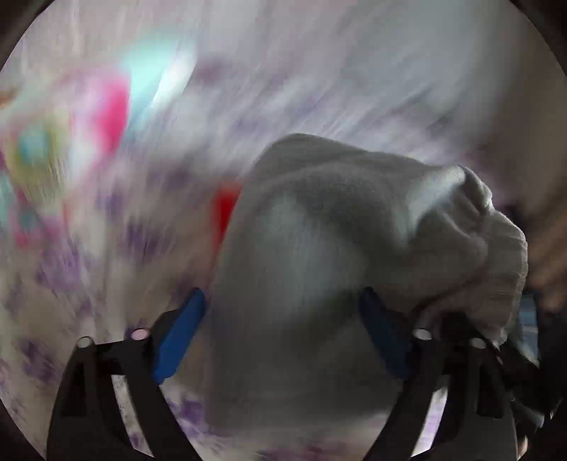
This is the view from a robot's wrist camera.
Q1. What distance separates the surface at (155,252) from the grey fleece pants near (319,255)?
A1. 0.147 metres

